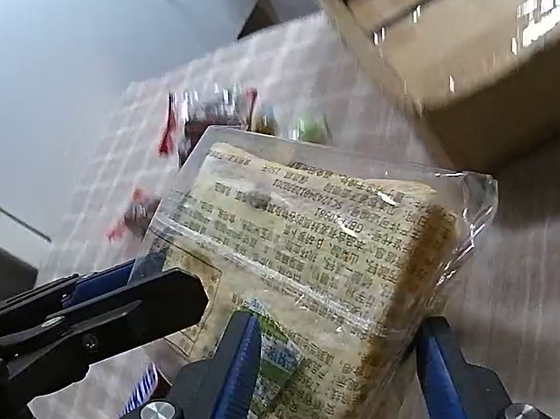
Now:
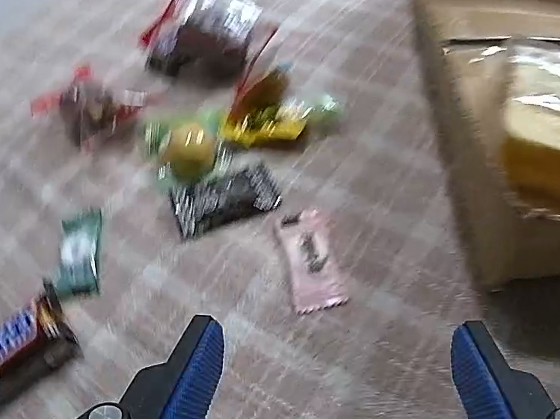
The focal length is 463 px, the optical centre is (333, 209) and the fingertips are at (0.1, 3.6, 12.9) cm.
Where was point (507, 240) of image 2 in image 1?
[438, 146]
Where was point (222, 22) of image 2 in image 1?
[210, 109]
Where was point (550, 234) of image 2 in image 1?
[457, 121]
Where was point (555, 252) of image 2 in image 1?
[482, 133]
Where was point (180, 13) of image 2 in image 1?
[179, 118]
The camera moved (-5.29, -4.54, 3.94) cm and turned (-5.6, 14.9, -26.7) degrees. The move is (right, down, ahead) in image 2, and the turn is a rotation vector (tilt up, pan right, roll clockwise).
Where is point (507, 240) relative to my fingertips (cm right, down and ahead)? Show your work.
In image 1: (438, 146)
Lens distortion: small
Corrected for the turn = (438, 146) rotated by (5.6, -14.9, 26.7) degrees = (348, 129)
Disparity in x = 348 - 507 = -159 px
Pixels from centre = 348 - 333 = 15 px
Depth = (focal length × move right - pixels from centre × move ahead) / disparity = (463 × (-5.29) - 15 × 3.94) / (-159) = (-2449.27 - 59.1) / (-159) = -2508.37 / (-159) = 15.8 cm
Right of the camera ≈ 6.3 cm
Down from the camera ≈ 1.1 cm
Offset = (right, down, depth) - fingertips = (6.3, 1.1, 15.8) - (0.1, 3.6, 12.9) = (6.2, -2.5, 2.9) cm
Would the fingertips close on that exact spot? no
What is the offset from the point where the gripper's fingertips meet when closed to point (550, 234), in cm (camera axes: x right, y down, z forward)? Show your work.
In image 1: (457, 121)
Lens distortion: noticeable, but triangulation still works here
Corrected for the turn = (457, 121) rotated by (5.6, -14.9, 26.7) degrees = (374, 116)
Disparity in x = 374 - 550 = -176 px
Pixels from centre = 374 - 333 = 41 px
Depth = (focal length × move right - pixels from centre × move ahead) / disparity = (463 × (-5.29) - 41 × 3.94) / (-176) = (-2449.27 - 161.54) / (-176) = -2610.81 / (-176) = 14.8 cm
Right of the camera ≈ 7.6 cm
Down from the camera ≈ 0.9 cm
Offset = (right, down, depth) - fingertips = (7.6, 0.9, 14.8) - (0.1, 3.6, 12.9) = (7.5, -2.7, 1.9) cm
Would the fingertips close on that exact spot? no
